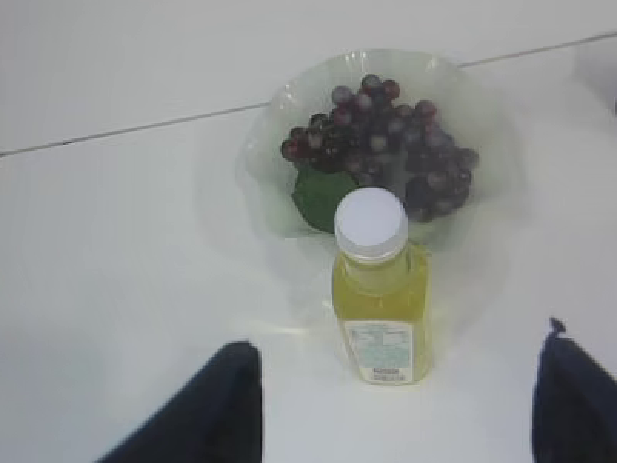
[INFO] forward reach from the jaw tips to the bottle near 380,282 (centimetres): 29.2
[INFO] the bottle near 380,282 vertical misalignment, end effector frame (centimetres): 13.4 down
